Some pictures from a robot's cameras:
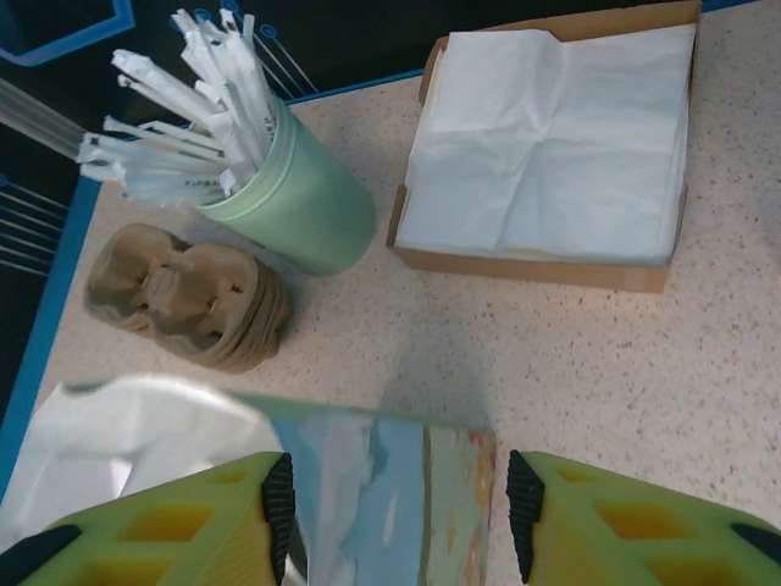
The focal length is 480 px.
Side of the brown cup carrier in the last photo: left.
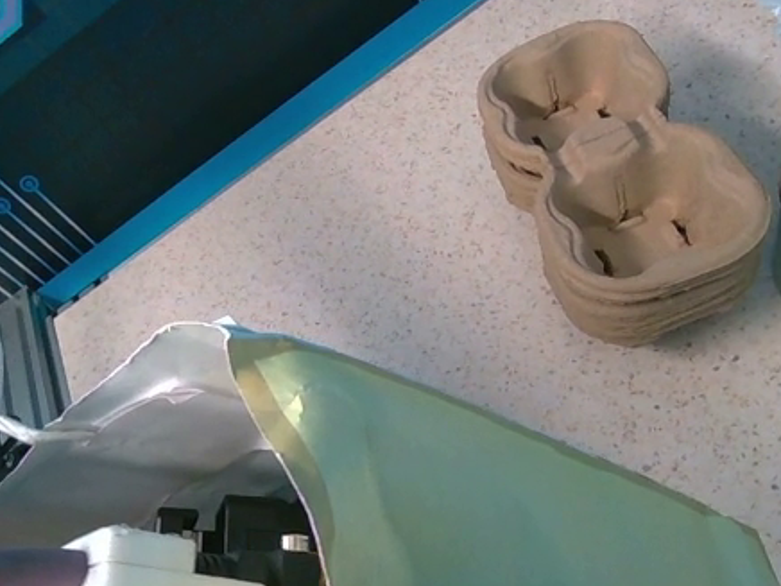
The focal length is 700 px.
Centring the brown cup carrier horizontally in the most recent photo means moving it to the left.
